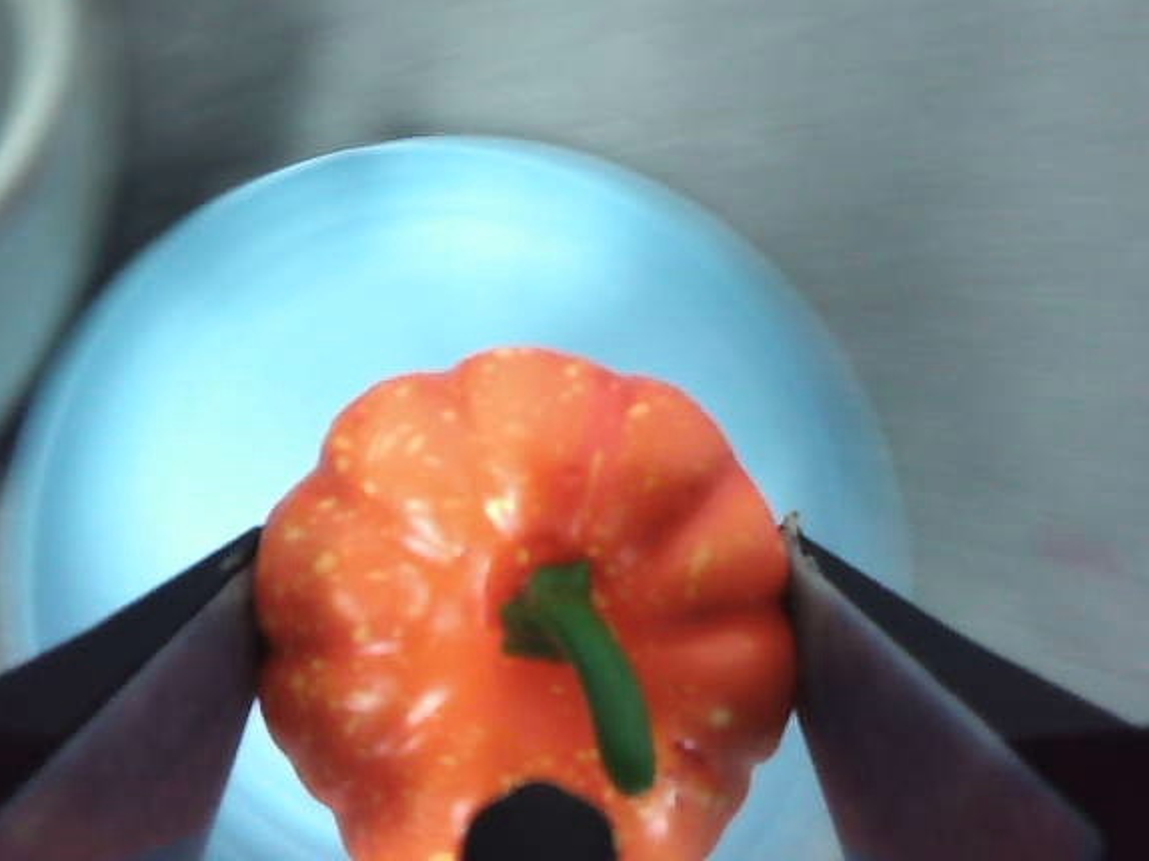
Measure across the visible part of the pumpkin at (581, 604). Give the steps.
Real span ≈ 6.6 cm
Endpoints: (257, 604), (781, 604)
Span in pixels = 781 - 257 = 524 px
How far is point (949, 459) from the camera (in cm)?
24.5
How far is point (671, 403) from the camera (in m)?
0.118
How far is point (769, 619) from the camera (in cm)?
11.3
